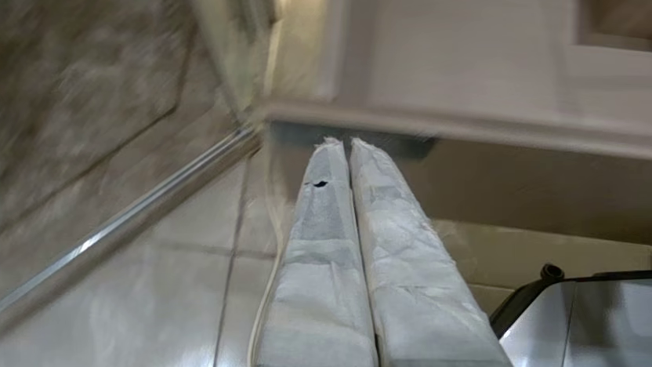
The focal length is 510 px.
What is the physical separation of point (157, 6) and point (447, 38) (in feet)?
1.420

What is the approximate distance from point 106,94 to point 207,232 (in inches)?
9.16

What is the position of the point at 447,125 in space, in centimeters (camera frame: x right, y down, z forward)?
(6.0, -3.0, 26.1)

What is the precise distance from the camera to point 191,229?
648 millimetres

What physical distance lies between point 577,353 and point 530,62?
0.845 ft

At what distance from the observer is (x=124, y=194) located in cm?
63.6

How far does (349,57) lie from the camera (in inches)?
18.70

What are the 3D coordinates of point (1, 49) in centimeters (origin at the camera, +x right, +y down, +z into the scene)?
(-45.1, -18.6, 68.4)

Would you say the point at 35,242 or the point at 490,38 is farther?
the point at 35,242

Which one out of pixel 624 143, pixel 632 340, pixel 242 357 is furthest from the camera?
pixel 242 357

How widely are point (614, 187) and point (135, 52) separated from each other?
601mm

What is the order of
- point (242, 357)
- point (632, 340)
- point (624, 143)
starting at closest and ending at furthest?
point (624, 143) → point (632, 340) → point (242, 357)

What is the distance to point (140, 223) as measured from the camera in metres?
0.635

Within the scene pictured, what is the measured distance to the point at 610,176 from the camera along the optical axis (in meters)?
0.299

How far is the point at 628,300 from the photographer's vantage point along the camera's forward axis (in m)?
0.444

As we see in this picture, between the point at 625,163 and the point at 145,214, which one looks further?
the point at 145,214

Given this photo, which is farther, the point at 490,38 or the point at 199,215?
the point at 199,215

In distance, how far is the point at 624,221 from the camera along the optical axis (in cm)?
40.6

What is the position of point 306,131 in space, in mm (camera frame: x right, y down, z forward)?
(-11, -28, 274)

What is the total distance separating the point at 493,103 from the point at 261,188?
31.5 centimetres

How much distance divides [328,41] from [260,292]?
0.373 meters

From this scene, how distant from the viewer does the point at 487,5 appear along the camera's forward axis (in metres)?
0.488

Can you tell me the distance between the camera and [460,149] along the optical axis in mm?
280
